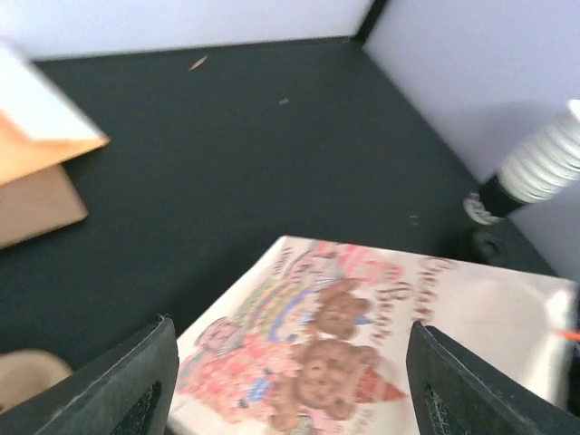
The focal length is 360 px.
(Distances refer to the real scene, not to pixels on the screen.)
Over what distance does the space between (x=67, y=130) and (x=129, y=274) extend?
19.8 cm

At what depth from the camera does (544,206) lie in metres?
0.690

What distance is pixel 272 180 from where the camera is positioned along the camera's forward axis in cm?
54.4

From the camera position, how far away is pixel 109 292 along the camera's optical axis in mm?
388

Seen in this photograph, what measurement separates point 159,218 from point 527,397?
446 millimetres

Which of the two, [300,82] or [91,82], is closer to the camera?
[91,82]

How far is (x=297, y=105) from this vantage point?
654mm

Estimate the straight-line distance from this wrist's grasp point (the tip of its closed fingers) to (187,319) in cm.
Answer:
33.8

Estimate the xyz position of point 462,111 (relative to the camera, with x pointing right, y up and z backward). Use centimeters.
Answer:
(36.7, 23.1, -75.5)

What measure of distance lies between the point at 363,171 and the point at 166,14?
41.6cm

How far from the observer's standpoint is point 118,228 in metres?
0.427

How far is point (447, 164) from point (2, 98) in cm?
71.8

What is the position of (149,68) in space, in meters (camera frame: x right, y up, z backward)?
(-0.232, 0.248, -0.577)

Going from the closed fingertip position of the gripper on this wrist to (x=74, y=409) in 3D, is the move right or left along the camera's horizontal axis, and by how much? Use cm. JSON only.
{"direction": "left", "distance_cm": 3.4}

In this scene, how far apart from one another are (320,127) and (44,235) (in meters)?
0.452

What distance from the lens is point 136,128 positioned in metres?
0.510

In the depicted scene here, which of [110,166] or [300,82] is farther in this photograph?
[300,82]

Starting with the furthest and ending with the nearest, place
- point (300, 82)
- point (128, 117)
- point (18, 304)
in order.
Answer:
point (300, 82)
point (128, 117)
point (18, 304)

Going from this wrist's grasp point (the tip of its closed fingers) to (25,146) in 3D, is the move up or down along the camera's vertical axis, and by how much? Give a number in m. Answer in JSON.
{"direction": "up", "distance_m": 0.119}

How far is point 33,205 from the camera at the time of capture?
1.296 feet

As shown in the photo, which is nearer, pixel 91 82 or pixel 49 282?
pixel 49 282

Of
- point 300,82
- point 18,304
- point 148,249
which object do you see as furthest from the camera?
point 300,82

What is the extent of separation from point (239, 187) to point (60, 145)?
228 millimetres

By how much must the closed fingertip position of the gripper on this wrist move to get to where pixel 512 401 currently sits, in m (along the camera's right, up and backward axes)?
(0.034, 0.004, 0.040)

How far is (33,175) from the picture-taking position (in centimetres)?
41.2

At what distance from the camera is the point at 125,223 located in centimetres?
43.3

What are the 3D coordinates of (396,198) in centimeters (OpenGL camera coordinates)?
(18.2, 3.7, -61.5)
